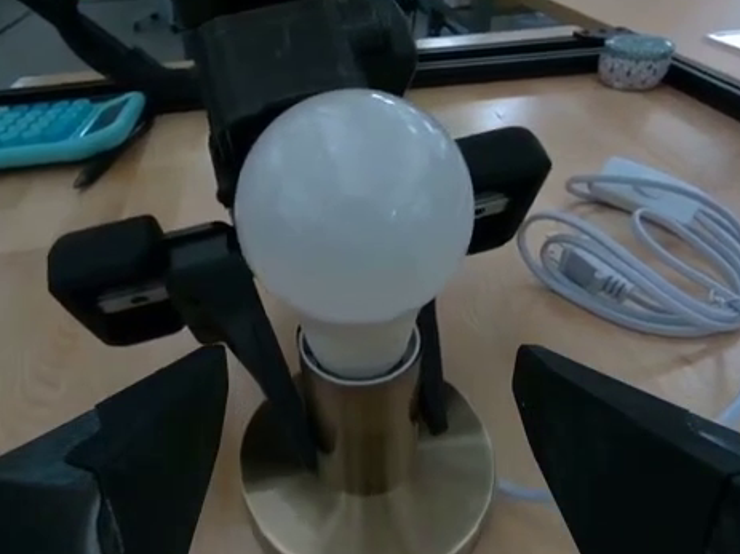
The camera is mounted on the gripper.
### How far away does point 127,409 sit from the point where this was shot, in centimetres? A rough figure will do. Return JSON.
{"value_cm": 7}

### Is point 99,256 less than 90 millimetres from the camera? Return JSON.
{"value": false}

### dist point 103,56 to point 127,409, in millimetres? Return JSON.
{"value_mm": 501}

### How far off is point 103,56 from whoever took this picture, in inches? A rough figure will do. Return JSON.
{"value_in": 18}

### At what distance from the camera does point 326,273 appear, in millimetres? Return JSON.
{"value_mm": 107}

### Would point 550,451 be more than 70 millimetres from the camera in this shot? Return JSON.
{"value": true}

